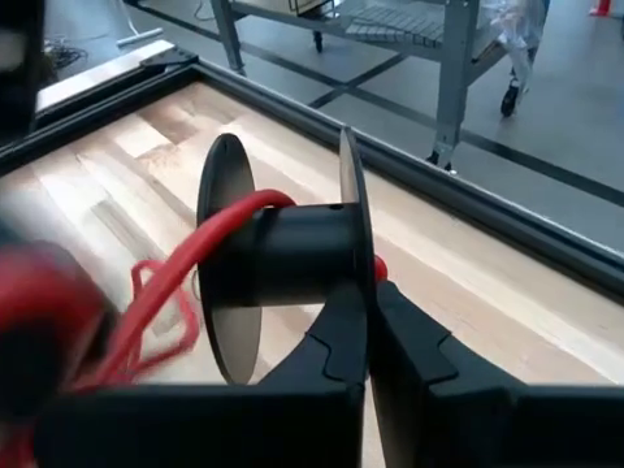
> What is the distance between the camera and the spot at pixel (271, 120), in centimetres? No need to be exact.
47
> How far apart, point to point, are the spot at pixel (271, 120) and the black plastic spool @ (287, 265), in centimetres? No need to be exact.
38
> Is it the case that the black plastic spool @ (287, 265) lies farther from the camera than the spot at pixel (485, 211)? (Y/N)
N
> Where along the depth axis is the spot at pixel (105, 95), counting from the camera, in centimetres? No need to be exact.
55
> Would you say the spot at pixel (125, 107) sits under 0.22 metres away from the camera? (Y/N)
N
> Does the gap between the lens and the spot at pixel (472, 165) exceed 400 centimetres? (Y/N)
N
